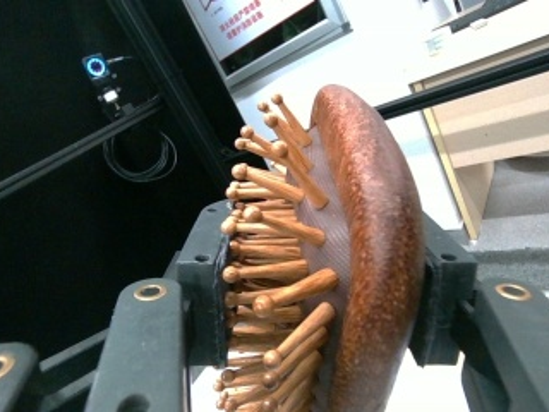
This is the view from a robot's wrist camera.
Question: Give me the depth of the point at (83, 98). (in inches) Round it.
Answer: 50

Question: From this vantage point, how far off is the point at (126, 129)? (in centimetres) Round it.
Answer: 133

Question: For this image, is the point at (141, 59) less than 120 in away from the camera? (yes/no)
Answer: Yes.

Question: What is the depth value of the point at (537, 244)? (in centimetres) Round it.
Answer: 128

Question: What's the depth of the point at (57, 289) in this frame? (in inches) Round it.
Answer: 47

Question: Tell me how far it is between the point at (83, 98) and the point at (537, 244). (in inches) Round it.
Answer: 65

